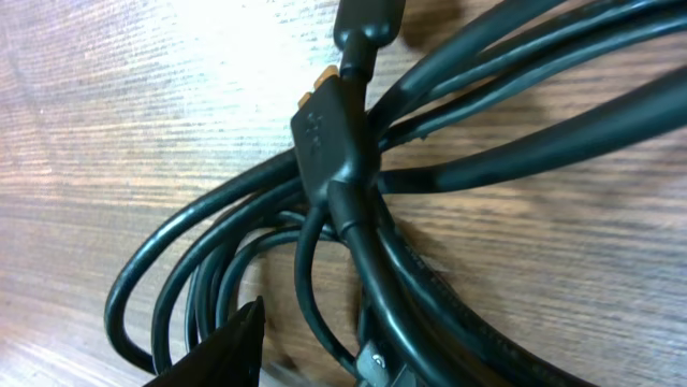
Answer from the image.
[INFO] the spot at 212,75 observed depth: 0.13 m
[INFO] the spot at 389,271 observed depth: 0.06 m
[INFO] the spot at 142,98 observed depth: 0.15 m
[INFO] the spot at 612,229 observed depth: 0.09 m
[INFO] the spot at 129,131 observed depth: 0.15 m
